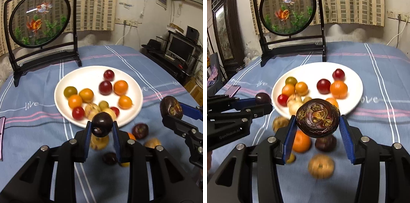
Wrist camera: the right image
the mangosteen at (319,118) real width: 0.043m.
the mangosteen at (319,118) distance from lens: 0.108m.
